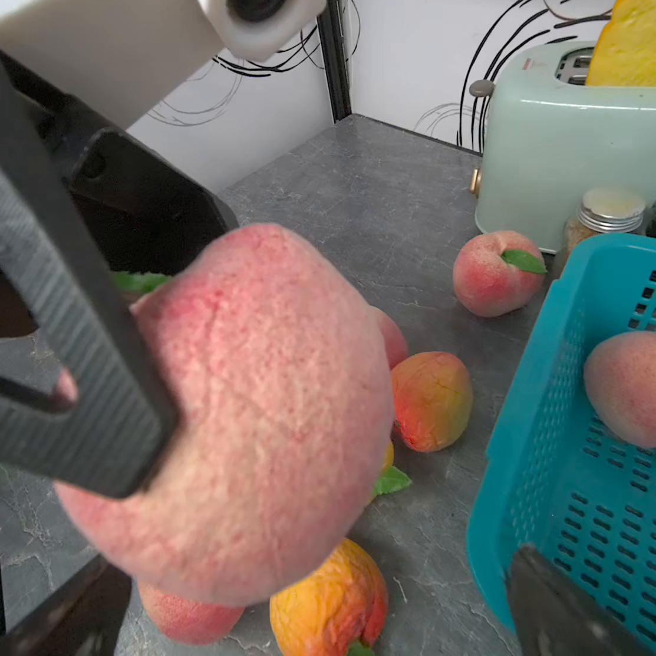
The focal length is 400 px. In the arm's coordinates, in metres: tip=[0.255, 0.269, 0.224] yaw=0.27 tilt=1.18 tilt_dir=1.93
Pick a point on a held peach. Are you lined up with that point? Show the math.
Held peach: at (254, 412)
Going straight down, the gripper lands at: (320, 525)
Gap right in the picture ≈ -0.001 m
Gap up in the picture ≈ 0.005 m
Picture right, in the arm's axes = (cos(yaw), sin(yaw)) = (cos(0.27), sin(0.27)) = (0.964, 0.267)
Picture up, in the arm's axes = (-sin(yaw), cos(yaw)) = (-0.267, 0.964)
Move = gap right × picture right + gap up × picture up = -0.001 × (0.964, 0.267) + 0.005 × (-0.267, 0.964) = (-0.002, 0.005) m
New position = tip + move = (0.255, 0.269) + (-0.002, 0.005) = (0.253, 0.274) m
Distance to move = √((-0.002)² + 0.005²) = 0.005 m
Lined up (within 0.02 m)? 0.005 < 0.02, so yes
